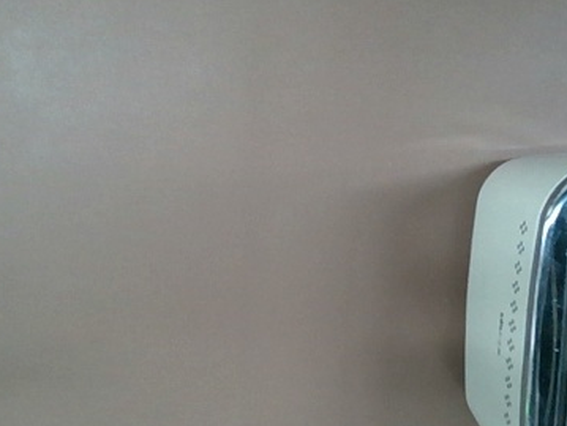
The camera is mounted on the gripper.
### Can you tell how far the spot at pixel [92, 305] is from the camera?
Depth: 56 cm.

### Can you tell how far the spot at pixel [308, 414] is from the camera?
Depth: 56 cm.

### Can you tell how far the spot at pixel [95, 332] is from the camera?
Depth: 56 cm.

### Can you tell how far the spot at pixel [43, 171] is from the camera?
Depth: 55 cm.

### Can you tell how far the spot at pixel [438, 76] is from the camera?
Depth: 52 cm.

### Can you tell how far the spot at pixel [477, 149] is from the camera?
Depth: 53 cm.

